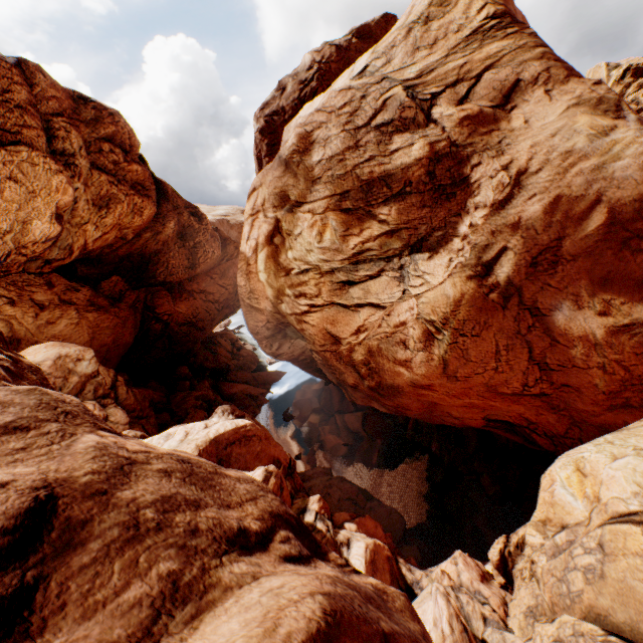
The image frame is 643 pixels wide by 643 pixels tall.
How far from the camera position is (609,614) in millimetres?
7062

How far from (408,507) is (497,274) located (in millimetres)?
21593

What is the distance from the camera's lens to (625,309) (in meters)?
12.8

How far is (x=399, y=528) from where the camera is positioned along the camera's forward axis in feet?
68.8

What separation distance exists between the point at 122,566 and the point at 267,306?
18.8 metres

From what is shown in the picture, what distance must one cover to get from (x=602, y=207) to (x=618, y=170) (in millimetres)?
1450

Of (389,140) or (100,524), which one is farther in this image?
(389,140)

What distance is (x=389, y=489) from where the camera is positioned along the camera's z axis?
2881cm

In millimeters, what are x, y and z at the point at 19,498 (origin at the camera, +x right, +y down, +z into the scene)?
(-2938, 1726, 3129)

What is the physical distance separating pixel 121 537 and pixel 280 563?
6.63ft

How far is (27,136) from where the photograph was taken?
19844mm

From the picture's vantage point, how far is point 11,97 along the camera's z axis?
64.3 feet

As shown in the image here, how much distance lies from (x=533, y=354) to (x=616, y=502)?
7056 millimetres

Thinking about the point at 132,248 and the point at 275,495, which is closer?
the point at 275,495

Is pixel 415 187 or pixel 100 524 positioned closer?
pixel 100 524

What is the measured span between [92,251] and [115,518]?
29.8m

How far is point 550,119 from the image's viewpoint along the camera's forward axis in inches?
589

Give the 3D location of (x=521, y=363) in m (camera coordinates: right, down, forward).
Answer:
(8.90, 1.85, 14.27)

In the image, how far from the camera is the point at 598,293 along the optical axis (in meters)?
13.2

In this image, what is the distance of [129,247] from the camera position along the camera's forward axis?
29.8 meters

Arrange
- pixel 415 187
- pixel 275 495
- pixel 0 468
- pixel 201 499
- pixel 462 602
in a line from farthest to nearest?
pixel 415 187 > pixel 462 602 > pixel 275 495 > pixel 201 499 > pixel 0 468

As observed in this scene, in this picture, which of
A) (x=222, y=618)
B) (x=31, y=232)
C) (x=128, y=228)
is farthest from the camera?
(x=128, y=228)

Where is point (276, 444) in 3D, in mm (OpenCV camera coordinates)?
(-2025, 5575, 14562)
